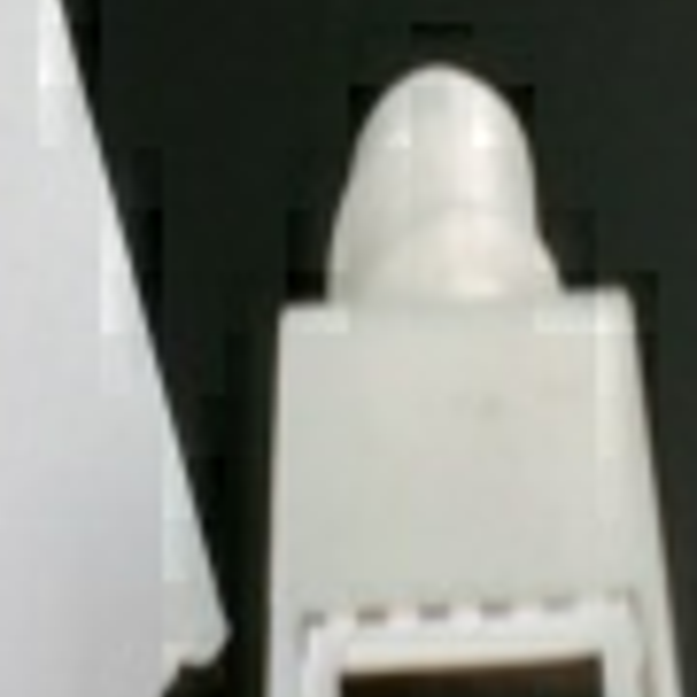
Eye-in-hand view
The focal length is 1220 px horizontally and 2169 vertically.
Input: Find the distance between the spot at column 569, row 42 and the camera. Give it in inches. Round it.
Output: The camera is 7 inches from the spot at column 569, row 42.
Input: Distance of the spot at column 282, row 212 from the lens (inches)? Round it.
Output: I'd say 6 inches.
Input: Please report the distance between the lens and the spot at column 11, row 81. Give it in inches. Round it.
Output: The spot at column 11, row 81 sits about 7 inches away.
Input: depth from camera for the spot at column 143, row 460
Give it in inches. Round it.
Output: Somewhere near 6 inches.
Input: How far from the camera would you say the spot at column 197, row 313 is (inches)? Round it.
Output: Around 6 inches.
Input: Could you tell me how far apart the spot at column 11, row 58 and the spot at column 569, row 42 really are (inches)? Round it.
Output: They're about 3 inches apart.
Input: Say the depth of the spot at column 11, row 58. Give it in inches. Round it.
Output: The depth is 7 inches.
